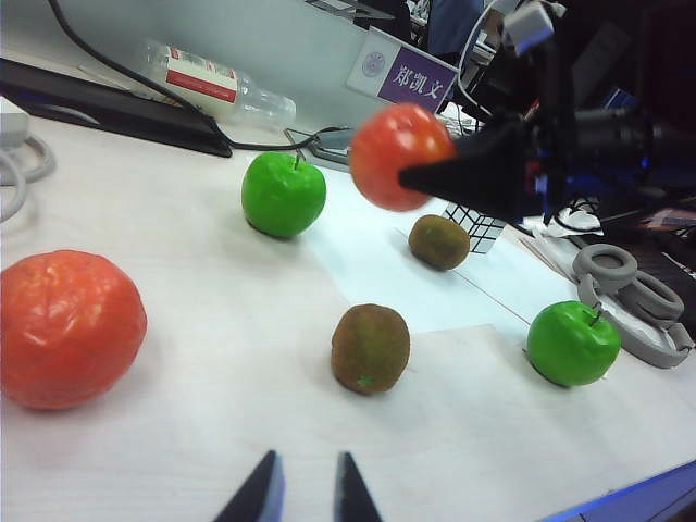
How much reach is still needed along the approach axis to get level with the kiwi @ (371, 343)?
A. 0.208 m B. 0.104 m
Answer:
A. 0.208 m
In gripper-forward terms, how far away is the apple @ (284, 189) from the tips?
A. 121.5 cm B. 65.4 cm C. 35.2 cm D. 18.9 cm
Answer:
C. 35.2 cm
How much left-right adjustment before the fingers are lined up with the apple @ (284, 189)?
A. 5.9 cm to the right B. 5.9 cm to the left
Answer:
B. 5.9 cm to the left
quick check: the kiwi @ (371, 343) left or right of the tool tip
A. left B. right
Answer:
B. right
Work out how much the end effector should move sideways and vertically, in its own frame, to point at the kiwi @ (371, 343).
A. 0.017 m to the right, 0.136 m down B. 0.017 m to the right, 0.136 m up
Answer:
A. 0.017 m to the right, 0.136 m down
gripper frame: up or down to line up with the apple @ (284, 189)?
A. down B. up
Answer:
A. down
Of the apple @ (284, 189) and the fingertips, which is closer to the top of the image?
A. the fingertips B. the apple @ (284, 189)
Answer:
B. the apple @ (284, 189)
